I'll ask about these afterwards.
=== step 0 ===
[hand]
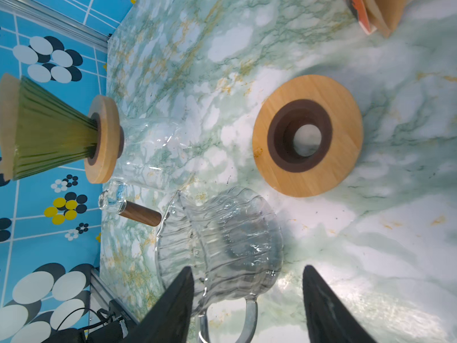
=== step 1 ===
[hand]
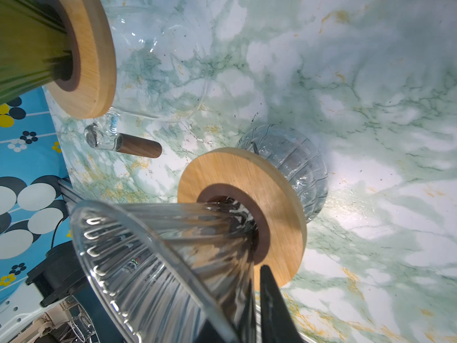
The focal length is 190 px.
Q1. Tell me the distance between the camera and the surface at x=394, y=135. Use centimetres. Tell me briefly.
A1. About 14.7 cm from the camera.

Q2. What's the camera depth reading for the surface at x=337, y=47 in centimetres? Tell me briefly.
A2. 15.1 cm.

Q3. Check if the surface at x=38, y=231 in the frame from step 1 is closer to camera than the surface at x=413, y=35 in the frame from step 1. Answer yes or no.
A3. No.

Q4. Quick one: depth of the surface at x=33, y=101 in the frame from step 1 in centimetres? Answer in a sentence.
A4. I'd estimate 54.6 cm.

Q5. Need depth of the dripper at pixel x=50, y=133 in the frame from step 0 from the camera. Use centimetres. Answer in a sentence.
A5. It's about 19.4 cm away.

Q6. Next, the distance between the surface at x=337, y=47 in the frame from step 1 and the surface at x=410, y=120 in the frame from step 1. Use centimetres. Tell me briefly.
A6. Roughly 8.1 cm.

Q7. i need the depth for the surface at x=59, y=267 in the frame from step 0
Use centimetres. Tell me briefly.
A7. Somewhere near 64.5 cm.

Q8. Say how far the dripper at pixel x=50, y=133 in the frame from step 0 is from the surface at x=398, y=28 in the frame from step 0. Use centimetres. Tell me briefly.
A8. approx 30.9 cm

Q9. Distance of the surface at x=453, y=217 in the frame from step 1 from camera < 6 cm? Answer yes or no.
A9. No.

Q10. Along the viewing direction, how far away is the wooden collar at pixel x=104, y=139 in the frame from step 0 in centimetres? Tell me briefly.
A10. Somewhere near 21.8 cm.

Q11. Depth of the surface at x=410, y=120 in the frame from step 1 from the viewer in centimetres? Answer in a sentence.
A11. The surface at x=410, y=120 in the frame from step 1 sits about 13.8 cm away.

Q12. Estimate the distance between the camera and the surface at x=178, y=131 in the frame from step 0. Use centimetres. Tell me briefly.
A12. Maybe 34.0 cm.

